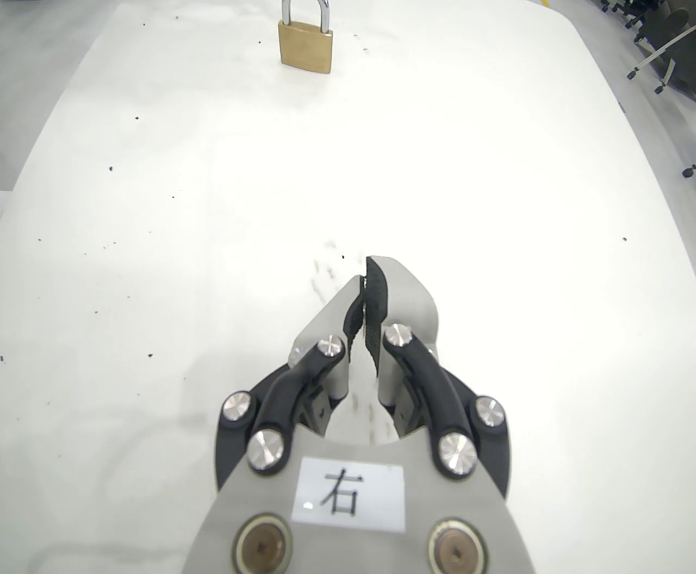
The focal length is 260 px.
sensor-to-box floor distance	No box floor in view.
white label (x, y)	(349, 492)
